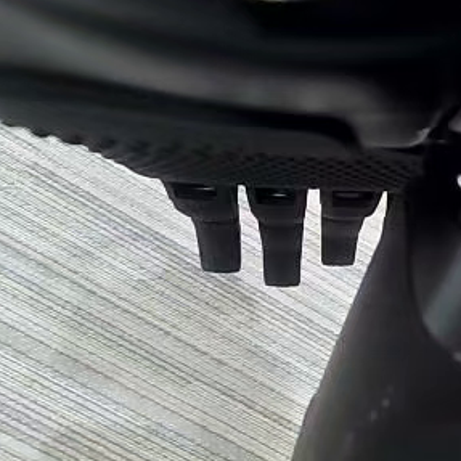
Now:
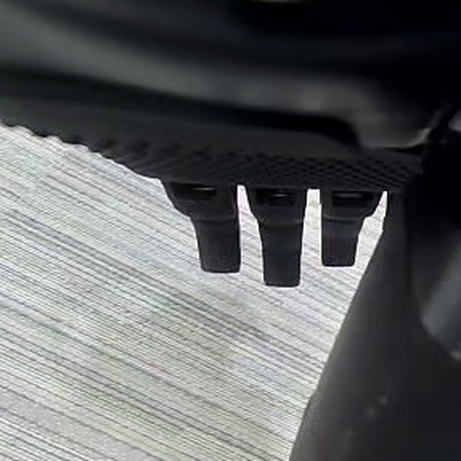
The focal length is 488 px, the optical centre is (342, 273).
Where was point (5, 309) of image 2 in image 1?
[24, 258]
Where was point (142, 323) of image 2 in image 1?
[154, 280]
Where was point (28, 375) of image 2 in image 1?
[44, 322]
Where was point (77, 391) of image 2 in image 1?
[91, 339]
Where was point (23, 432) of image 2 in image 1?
[39, 375]
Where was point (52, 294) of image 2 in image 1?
[69, 247]
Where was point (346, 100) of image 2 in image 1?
on the gripper
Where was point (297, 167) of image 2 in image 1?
on the gripper
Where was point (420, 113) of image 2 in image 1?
on the gripper
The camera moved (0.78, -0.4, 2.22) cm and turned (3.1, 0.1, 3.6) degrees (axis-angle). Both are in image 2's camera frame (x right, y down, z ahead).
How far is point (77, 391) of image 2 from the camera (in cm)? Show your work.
Same point in image 1: (91, 339)
Lens distortion: small
Without the rotation = (91, 339) rotated by (-3.1, -0.1, -3.6) degrees = (93, 382)
Disparity in x = 93 − 77 = 16 px
Pixels from centre = 93 − 342 = -249 px
Depth = (focal length × move right − pixels from centre × move ahead) / disparity = (488 × 0.78 − (-249) × 2.22) / 16 = (380.64 − (-552.78)) / 16 = 933.42 / 16 = 58.3 cm
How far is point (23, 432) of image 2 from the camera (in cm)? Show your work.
Same point in image 1: (39, 375)
Lens distortion: small
Without the rotation = (39, 375) rotated by (-3.1, -0.1, -3.6) degrees = (42, 422)
Disparity in x = 42 − 23 = 19 px
Pixels from centre = 42 − 342 = -300 px
Depth = (focal length × move right − pixels from centre × move ahead) / disparity = (488 × 0.78 − (-300) × 2.22) / 19 = (380.64 − (-666)) / 19 = 1046.64 / 19 = 55.1 cm
